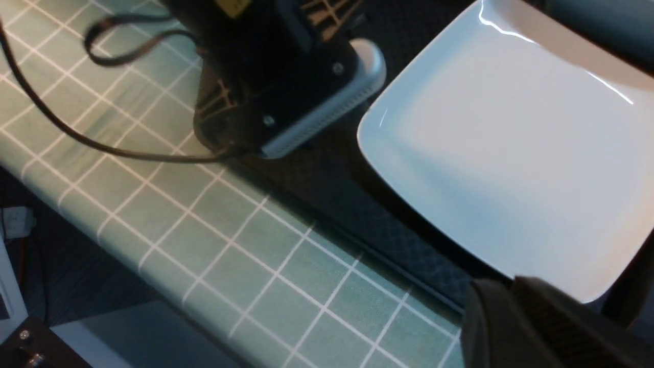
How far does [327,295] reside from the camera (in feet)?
1.199

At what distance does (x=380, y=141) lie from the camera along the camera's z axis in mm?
400

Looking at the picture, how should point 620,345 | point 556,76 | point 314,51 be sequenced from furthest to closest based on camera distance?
point 556,76, point 314,51, point 620,345

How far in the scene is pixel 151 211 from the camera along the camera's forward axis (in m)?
0.393

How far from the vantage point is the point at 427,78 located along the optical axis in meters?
0.432

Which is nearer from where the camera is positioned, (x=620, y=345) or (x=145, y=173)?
(x=620, y=345)

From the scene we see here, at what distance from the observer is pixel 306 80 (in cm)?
24.5

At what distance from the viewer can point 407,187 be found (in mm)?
387

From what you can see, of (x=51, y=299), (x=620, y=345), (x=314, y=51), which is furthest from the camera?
(x=51, y=299)

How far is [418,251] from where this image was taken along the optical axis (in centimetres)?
37.5

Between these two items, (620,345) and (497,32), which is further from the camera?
(497,32)

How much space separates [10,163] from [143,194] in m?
0.126

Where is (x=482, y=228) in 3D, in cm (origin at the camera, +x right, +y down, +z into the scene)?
(11.9, 2.9, 37.7)

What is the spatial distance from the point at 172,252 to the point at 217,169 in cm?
8.1

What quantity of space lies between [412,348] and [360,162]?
0.522ft

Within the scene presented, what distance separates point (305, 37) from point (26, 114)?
1.058 feet

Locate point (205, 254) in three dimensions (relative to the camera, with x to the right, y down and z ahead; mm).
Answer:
(-107, 50, 379)

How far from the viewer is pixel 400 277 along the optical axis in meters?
0.371

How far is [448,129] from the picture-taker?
41.6 cm

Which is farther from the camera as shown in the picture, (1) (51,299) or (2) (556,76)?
(1) (51,299)

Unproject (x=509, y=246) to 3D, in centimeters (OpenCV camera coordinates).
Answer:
(13.8, 4.3, 37.2)

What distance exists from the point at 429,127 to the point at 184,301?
254 mm

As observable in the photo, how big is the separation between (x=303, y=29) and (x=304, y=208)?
0.177 m
